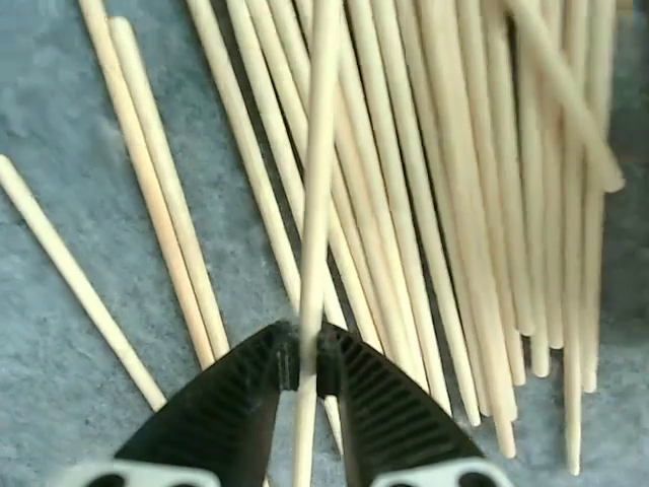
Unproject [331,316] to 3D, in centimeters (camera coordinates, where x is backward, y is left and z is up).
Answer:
(-15.7, 0.2, -2.5)

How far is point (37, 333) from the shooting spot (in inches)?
6.43

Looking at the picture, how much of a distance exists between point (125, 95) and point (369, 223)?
80 millimetres

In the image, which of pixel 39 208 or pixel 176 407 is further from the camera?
pixel 39 208

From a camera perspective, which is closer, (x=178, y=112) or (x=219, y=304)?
(x=178, y=112)

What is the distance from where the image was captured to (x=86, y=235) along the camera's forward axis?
149 millimetres

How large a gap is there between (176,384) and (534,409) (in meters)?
0.136

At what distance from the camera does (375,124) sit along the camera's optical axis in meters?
0.133

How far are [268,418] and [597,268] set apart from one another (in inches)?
4.62

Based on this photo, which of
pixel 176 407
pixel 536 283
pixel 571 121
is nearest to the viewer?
pixel 176 407

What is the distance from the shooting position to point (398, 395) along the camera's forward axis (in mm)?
96

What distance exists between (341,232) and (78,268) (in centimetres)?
8.9

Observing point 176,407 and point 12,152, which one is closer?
point 176,407

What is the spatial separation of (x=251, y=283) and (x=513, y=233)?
3.42 inches

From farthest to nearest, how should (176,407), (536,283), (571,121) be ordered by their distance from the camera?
(536,283), (571,121), (176,407)

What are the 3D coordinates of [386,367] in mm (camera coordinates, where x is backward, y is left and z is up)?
(-105, -12, -28)

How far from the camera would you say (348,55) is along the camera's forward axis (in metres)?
0.125

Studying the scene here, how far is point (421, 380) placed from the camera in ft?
0.541

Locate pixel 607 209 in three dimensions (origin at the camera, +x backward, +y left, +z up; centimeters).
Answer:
(-14.7, -8.7, 1.1)

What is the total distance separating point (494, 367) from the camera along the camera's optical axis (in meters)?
0.161

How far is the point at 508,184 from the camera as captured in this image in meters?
0.138

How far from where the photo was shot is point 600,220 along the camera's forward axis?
14.5cm

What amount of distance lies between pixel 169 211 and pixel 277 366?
2.59 inches
